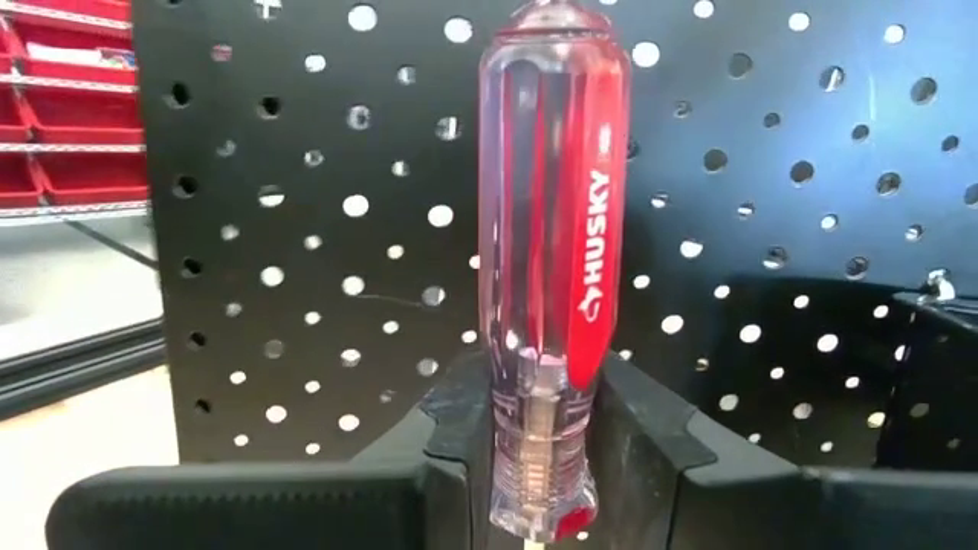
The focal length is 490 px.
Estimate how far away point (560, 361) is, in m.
0.078
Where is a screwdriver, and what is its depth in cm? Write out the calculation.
Position in the image: (546, 229)
Edges: (481, 269), (620, 272)
Span in pixels = sqrt((620 - 481)^2 + (272 - 269)^2) = 139 px
True span ≈ 2.2 cm
Distance from the camera = focal length * true span / span in pixels = 490 * 2.2 / 139 = 7.8 cm
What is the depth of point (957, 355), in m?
0.130
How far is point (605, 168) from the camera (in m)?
0.070
